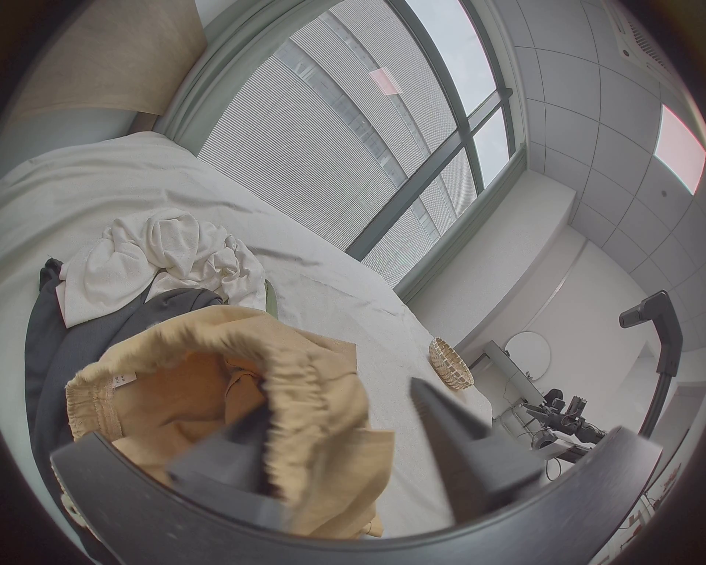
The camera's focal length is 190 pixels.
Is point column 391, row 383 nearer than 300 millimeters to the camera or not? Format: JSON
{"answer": false}
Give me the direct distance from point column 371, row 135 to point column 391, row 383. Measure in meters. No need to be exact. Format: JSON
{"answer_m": 1.45}
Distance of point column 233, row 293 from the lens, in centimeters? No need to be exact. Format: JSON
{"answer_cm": 24}
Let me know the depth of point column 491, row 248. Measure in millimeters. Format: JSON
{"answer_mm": 1951}
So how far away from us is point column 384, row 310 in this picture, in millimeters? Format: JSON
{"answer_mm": 902}
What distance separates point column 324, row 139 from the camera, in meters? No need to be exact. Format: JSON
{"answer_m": 1.02}
